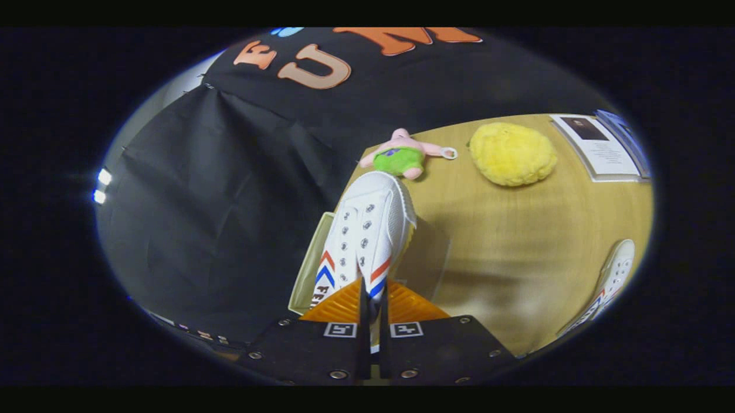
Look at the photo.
Q1. Estimate the real-world distance between the wooden table seen at (x=522, y=242) and the surface at (x=349, y=351).
(A) 32.0cm (B) 44.9cm
A1. (A)

Q2. Which has the lower depth value, the surface at (x=330, y=320) or the wooden table seen at (x=522, y=242)?
(A) the surface at (x=330, y=320) (B) the wooden table seen at (x=522, y=242)
A2. (A)

Q3. What's the camera depth reading for the surface at (x=532, y=204)?
(A) 24.9cm (B) 3.8cm (C) 13.3cm (D) 7.1cm
A3. (A)

Q4. If you measured straight from the surface at (x=525, y=231) to the surface at (x=532, y=204) with a ruler, what would you get?
(A) 3.7cm (B) 6.0cm
A4. (B)

Q5. Is the surface at (x=349, y=351) farther from the camera than the surface at (x=445, y=267)?
(A) No (B) Yes
A5. (A)

Q6. Which is closer to where the photo was taken from, the surface at (x=461, y=349) or the surface at (x=525, y=231)?
(A) the surface at (x=461, y=349) (B) the surface at (x=525, y=231)
A6. (A)

Q7. Please tell me the depth of the surface at (x=502, y=267) as seen from the camera.
(A) 42.7cm (B) 7.9cm (C) 13.8cm (D) 24.3cm
A7. (D)

Q8. Let me check the distance from the surface at (x=445, y=267) to the surface at (x=502, y=267).
(A) 10.8cm (B) 5.9cm
A8. (A)

